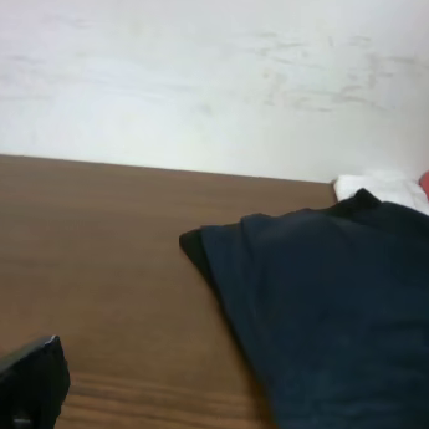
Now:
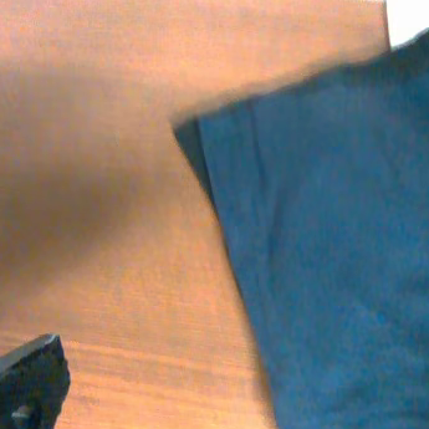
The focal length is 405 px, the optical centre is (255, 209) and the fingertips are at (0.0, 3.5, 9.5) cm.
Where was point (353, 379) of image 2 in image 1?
[346, 391]
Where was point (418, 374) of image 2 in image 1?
[403, 384]
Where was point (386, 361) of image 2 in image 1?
[372, 377]
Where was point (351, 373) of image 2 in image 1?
[343, 387]
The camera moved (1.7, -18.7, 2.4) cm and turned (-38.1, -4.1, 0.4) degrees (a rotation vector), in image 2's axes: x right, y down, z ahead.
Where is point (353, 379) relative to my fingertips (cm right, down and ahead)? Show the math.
Same point in image 1: (346, 391)
Lens distortion: small
Without the rotation = (346, 391) rotated by (38.1, 4.1, -0.4) degrees = (372, 109)
Disparity in y = 109 − 379 = -270 px
Pixels from centre = 109 − 209 = -100 px
Depth = (focal length × move down − pixels from centre × move ahead) / disparity = (405 × (-18.7) − (-100) × 2.4) / (-270) = (-7573.5 − (-240)) / (-270) = -7333.5 / (-270) = 27.2 cm
Right of the camera ≈ 6.7 cm
Down from the camera ≈ 11.5 cm
From the fingertips = (right, down, depth) − fingertips = (6.7, 11.5, 27.2) − (0.0, 3.5, 9.5) = (6.7, 8.0, 17.7) cm
Between the fingers? no
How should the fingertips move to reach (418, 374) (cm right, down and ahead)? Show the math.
Same point in image 1: (403, 384)
Lens distortion: small
Without the rotation = (403, 384) rotated by (38.1, 4.1, -0.4) degrees = (429, 102)
Disparity in y = 102 − 374 = -272 px
Pixels from centre = 102 − 209 = -107 px
Depth = (focal length × move down − pixels from centre × move ahead) / disparity = (405 × (-18.7) − (-107) × 2.4) / (-272) = (-7573.5 − (-256.8)) / (-272) = -7316.7 / (-272) = 26.9 cm
Right of the camera ≈ 11.0 cm
Down from the camera ≈ 11.1 cm
From the fingertips = (right, down, depth) − fingertips = (11.0, 11.1, 26.9) − (0.0, 3.5, 9.5) = (11.0, 7.6, 17.4) cm
Between the fingers? no
